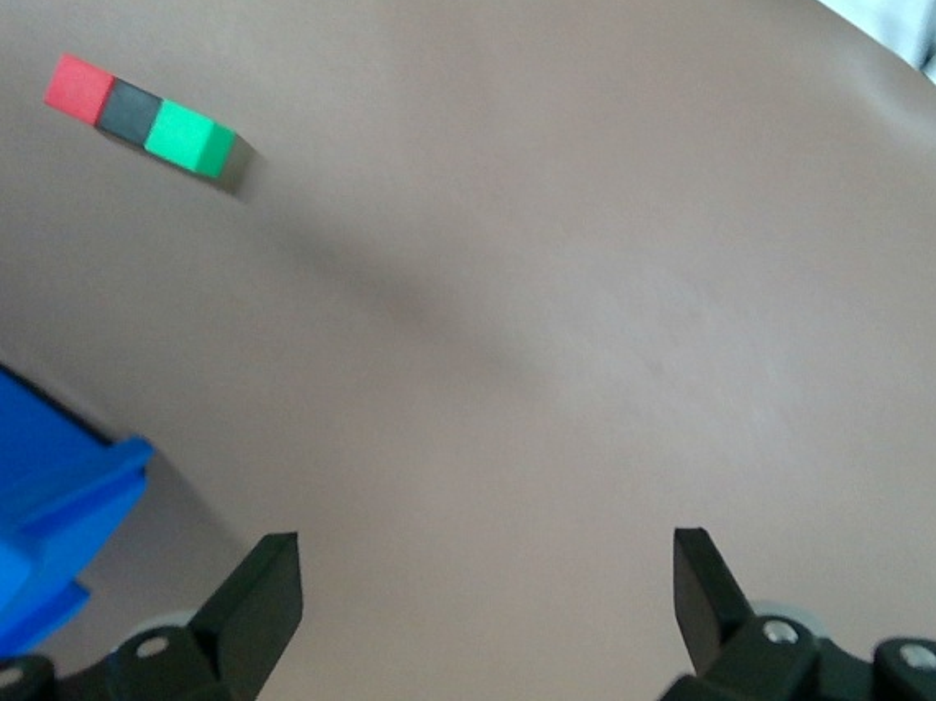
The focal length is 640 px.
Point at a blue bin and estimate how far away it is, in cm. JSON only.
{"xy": [51, 531], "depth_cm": 34.2}
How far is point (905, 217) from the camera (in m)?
0.462
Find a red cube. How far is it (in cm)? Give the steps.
Location: (76, 86)
Edge pixels: (53, 77), (105, 101)
Apparent size = √((105 − 53)² + (101 − 77)²) = 57 px
True size ≈ 3.6 cm
Depth = focal length × true size ÷ apparent size = 640 × 3.6 ÷ 57 = 40.4 cm
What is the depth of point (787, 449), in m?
0.470
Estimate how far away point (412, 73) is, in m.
0.452
